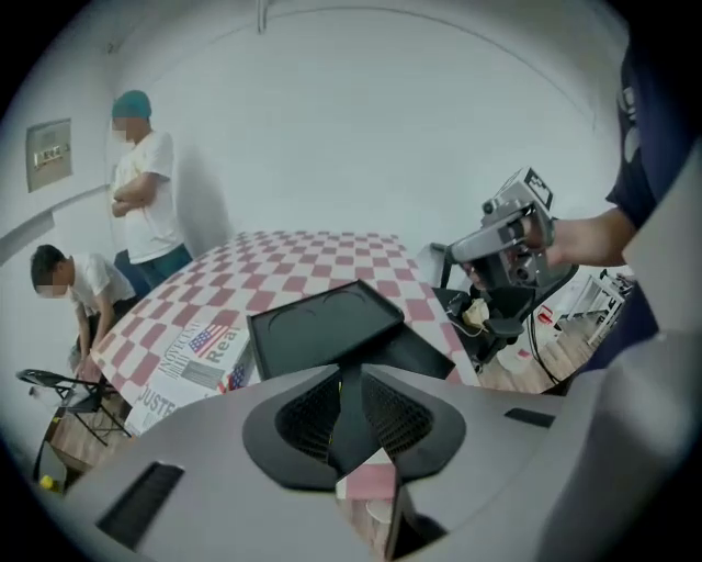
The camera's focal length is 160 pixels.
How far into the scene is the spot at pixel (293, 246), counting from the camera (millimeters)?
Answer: approximately 748 millimeters
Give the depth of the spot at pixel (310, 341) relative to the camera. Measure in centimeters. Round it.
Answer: approximately 24 centimeters
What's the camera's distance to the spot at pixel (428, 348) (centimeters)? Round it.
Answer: approximately 25 centimeters
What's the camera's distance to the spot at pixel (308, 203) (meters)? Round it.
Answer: approximately 0.87 meters
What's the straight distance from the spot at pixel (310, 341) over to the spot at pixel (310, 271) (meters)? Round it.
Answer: approximately 0.35 meters
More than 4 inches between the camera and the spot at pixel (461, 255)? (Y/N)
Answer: Y
